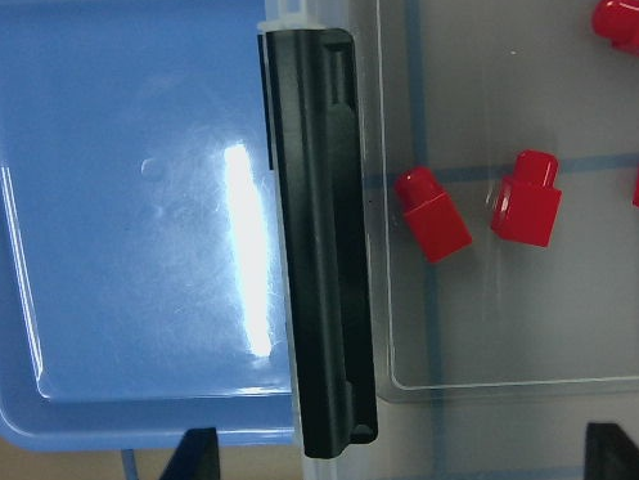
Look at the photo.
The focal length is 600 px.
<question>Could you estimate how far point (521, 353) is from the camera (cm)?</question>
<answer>The depth is 42.4 centimeters.</answer>
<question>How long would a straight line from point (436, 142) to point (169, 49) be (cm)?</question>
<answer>18.6 centimeters</answer>
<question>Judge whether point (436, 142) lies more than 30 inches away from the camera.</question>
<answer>No.</answer>
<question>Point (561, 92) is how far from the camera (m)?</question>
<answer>It's roughly 0.379 meters from the lens.</answer>
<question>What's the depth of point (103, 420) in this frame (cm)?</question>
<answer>I'd estimate 44.8 centimeters.</answer>
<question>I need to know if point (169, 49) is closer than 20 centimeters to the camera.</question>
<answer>No.</answer>
